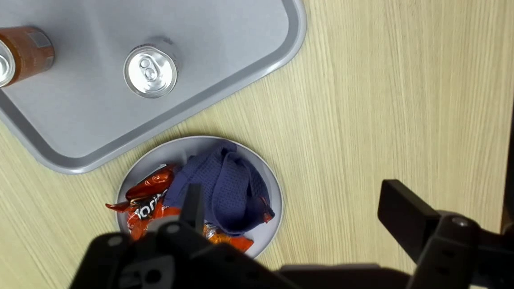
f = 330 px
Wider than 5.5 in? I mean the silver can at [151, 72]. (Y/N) N
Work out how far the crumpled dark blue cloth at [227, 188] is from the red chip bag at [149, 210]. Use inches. Straight line: 4.4 in.
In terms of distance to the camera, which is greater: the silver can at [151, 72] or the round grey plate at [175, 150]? The round grey plate, by depth.
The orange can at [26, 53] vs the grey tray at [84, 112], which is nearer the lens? The orange can is in front.
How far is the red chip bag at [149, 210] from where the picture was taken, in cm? It's roughly 44.5 cm from the lens.
